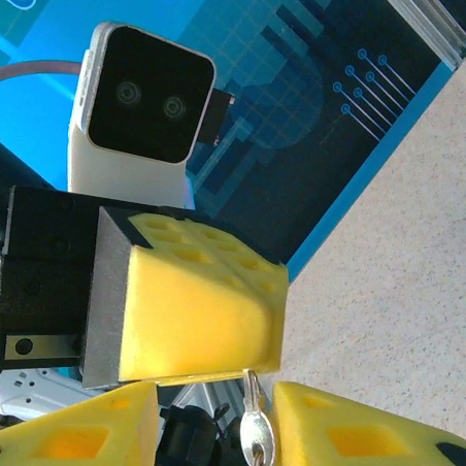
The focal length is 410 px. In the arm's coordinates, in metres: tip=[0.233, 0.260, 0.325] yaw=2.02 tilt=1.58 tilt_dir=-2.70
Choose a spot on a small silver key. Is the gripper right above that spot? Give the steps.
Small silver key: pixel (255, 438)
Spot straight below the gripper: (213, 401)
Offset right in the picture ≈ 0.001 m
Offset up in the picture ≈ -0.006 m
Picture right, in the arm's axes = (cos(yaw), sin(yaw)) = (cos(2.02), sin(2.02)) = (-0.434, 0.901)
Picture up, in the arm's axes = (-sin(yaw), cos(yaw)) = (-0.901, -0.434)
Move = offset right × picture right + offset up × picture up = 0.001 × (-0.434, 0.901) + (-0.006) × (-0.901, -0.434) = (0.005, 0.004) m
Goal = tip + move = (0.233, 0.260) + (0.005, 0.004) = (0.238, 0.264) m
Length of the move = √(0.005² + 0.004²) = 0.006 m
Lined up (within 0.02 m)? 0.006 < 0.02, so yes
